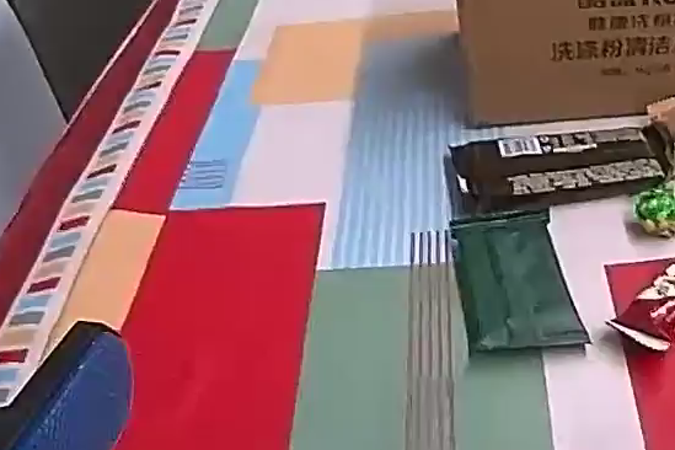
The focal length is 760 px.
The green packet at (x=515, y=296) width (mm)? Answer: Somewhere near 50 mm.
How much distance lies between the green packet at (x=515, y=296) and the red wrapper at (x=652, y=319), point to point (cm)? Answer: Somewhere around 6.5 cm.
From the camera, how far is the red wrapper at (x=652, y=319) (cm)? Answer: 31.1 cm, roughly.
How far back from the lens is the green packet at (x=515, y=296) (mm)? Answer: Around 343 mm.
